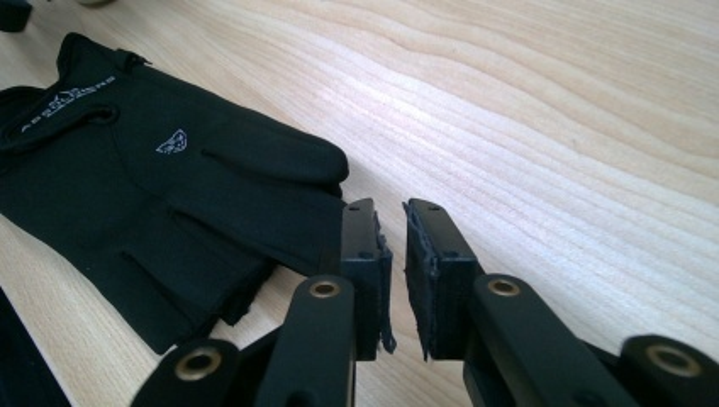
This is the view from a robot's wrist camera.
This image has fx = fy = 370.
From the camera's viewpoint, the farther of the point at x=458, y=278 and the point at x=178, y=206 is the point at x=178, y=206.
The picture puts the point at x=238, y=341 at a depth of 149 millimeters.
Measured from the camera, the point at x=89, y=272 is 157 millimeters away.
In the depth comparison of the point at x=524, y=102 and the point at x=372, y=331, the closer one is the point at x=372, y=331.
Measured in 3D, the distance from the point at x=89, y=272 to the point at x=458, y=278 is 160 millimeters.
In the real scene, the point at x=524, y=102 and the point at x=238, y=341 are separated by 165 millimeters, point to point.
